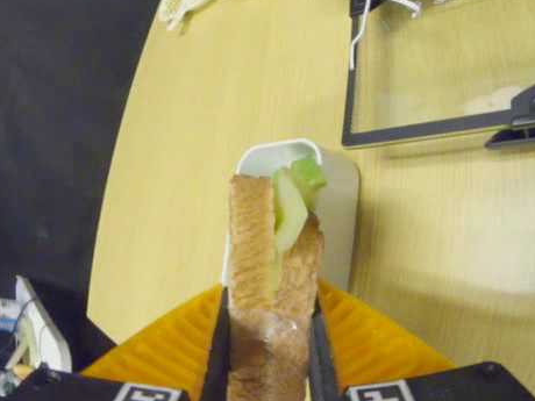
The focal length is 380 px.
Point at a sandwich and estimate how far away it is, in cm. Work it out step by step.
Position in the image: (262, 314)
Opposite edges: (229, 285), (317, 286)
Size in the image = √((317 − 229)² + (286 − 285)²) = 88 px
True size ≈ 2.8 cm
Distance from the camera = focal length × true size / size in the image = 380 × 2.8 / 88 = 12.1 cm
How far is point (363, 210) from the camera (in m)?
0.23
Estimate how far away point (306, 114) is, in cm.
28.9
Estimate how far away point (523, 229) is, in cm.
15.8
